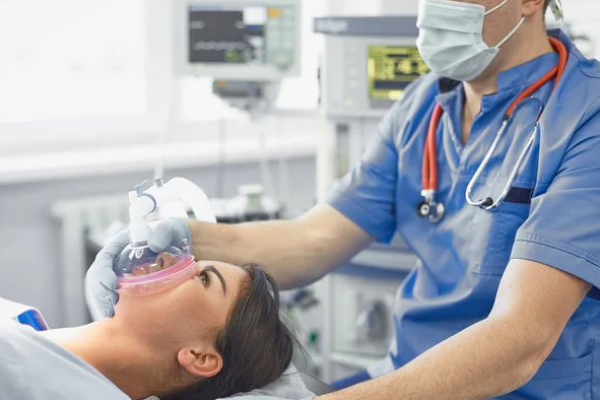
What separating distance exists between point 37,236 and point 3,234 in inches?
4.8

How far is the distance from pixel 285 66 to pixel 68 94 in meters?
1.04

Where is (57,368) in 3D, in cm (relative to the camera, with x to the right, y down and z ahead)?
(-36, 25, 121)

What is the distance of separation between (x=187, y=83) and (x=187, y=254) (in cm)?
221

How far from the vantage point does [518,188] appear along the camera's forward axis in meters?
1.61

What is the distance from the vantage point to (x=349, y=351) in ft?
8.03

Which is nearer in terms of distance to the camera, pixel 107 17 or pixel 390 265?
pixel 390 265

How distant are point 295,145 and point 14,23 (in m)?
1.26

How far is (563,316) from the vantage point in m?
1.44

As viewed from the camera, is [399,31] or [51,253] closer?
[399,31]

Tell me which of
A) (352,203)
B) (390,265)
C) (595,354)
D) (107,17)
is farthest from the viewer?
(107,17)

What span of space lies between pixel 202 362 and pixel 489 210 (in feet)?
2.11

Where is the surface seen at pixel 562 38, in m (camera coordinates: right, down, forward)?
(0.56, -0.35, 1.76)

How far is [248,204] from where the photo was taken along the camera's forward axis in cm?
275

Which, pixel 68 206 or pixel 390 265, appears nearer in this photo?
pixel 390 265

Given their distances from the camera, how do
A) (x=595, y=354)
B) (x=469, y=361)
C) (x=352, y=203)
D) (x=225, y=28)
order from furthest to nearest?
(x=225, y=28)
(x=352, y=203)
(x=595, y=354)
(x=469, y=361)

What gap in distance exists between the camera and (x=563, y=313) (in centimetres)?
144

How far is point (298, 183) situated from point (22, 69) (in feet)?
4.23

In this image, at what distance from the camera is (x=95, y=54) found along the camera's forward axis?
11.0 ft

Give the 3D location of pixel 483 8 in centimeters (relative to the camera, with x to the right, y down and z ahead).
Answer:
(38, -39, 168)

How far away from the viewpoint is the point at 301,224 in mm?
1916

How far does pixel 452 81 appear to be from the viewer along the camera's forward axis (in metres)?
1.88

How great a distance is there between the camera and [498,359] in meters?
1.38
